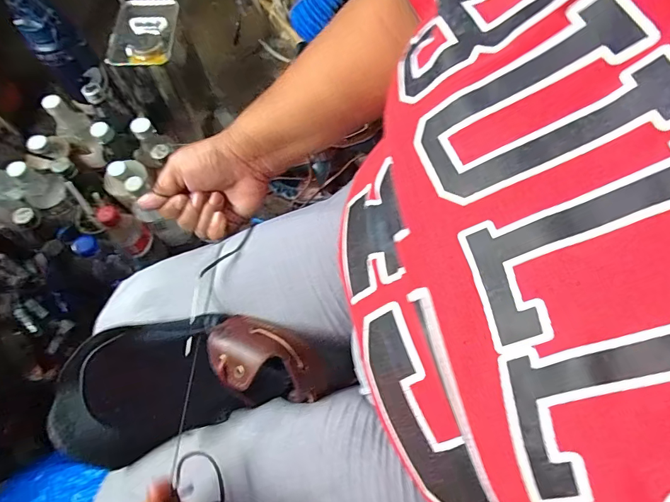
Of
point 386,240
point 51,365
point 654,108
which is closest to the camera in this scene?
point 654,108

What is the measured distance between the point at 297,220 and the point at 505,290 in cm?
25.0

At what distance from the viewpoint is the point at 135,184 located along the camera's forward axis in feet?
2.230

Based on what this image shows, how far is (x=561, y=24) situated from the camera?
0.136 meters

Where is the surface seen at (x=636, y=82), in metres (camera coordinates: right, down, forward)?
(0.093, -0.052, 0.126)

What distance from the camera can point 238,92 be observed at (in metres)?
1.013

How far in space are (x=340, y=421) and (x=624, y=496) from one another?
0.724 ft

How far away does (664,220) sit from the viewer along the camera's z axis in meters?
0.119

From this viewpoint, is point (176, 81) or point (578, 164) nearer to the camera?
point (578, 164)

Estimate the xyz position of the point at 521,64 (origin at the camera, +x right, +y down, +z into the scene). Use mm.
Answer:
(67, -66, 146)

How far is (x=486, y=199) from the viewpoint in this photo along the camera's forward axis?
6.07 inches

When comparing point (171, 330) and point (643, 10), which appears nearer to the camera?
point (643, 10)

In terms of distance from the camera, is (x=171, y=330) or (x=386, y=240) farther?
(x=171, y=330)

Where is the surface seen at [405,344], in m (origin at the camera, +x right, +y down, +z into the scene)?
(0.037, 0.048, 0.215)

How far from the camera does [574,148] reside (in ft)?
0.448

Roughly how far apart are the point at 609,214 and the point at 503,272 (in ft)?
0.125

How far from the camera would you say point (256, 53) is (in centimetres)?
101.2

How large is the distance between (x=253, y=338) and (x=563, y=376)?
231 millimetres

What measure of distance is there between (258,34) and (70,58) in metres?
0.413

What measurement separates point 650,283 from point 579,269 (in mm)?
19

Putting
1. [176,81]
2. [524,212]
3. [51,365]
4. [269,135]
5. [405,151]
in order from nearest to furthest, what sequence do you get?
[524,212] → [405,151] → [269,135] → [51,365] → [176,81]

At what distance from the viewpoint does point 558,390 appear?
0.129 meters

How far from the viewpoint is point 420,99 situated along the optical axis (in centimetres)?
17.6
